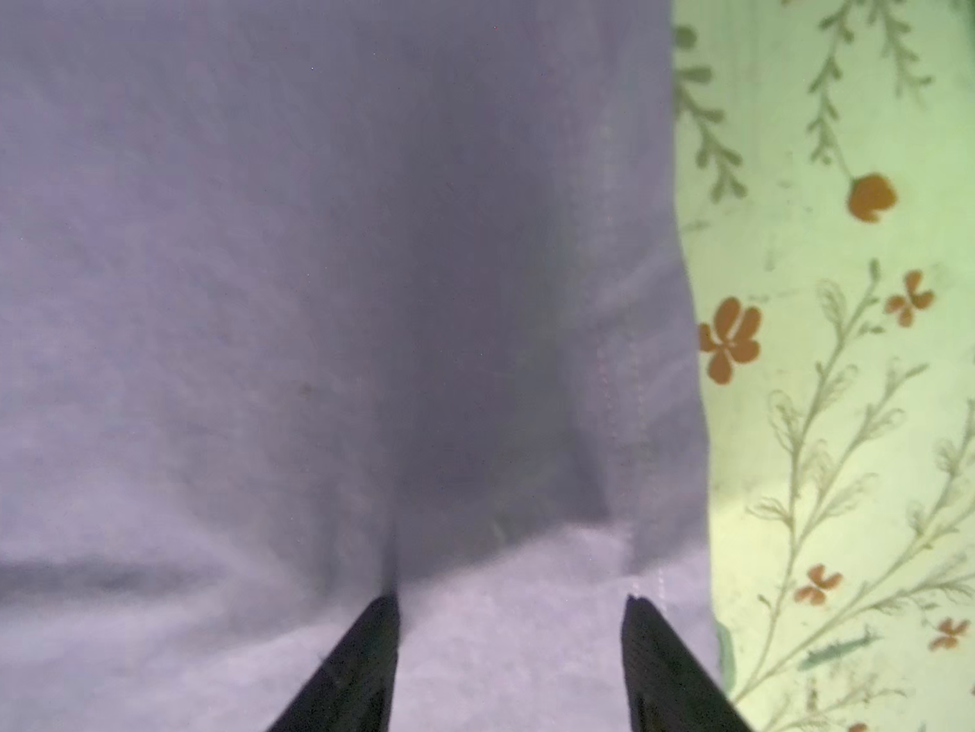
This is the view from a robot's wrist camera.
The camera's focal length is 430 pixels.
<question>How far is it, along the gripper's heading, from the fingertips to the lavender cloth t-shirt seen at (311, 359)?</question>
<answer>About 0.4 inches.</answer>
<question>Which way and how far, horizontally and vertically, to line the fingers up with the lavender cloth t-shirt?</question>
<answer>Shift it 1.4 inches left and 2.1 inches up.</answer>
